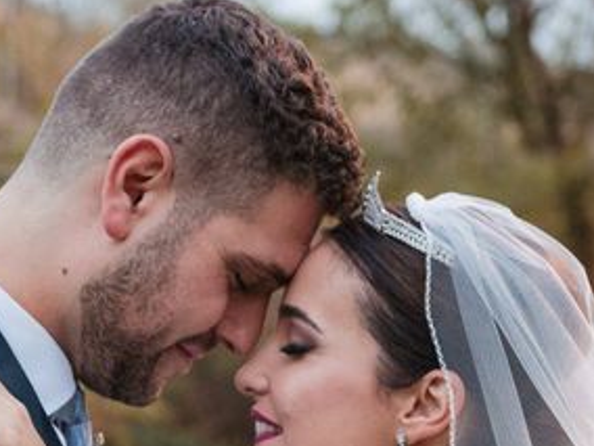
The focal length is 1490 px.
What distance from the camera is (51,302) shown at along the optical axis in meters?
2.06

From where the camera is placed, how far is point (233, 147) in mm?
2058

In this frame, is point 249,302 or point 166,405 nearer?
point 249,302

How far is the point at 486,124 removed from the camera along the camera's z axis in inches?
407

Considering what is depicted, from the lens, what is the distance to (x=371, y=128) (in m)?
10.1

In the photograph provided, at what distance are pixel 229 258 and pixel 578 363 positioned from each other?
2.58 feet

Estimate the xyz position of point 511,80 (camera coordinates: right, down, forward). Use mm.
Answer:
(1478, -986, 10401)

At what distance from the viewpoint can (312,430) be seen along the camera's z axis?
2.47m

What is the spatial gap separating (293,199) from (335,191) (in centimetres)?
10

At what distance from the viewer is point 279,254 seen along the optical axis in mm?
2198

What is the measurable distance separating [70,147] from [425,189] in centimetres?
767

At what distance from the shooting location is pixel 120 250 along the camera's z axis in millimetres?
2039

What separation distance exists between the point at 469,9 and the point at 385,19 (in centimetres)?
62

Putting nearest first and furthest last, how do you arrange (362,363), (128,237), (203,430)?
(128,237), (362,363), (203,430)

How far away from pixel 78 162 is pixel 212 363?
10.4 m

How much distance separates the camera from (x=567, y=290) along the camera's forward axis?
8.61ft

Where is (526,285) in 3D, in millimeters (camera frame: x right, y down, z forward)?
(386, 105, 2572)

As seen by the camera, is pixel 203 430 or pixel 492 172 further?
pixel 203 430

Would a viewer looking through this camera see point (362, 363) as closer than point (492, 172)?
Yes

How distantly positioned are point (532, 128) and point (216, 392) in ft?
12.2

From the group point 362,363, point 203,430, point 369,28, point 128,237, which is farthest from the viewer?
point 203,430

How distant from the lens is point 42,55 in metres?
13.4

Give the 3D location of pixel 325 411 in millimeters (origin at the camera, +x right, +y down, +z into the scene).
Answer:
(45, 306, 2465)
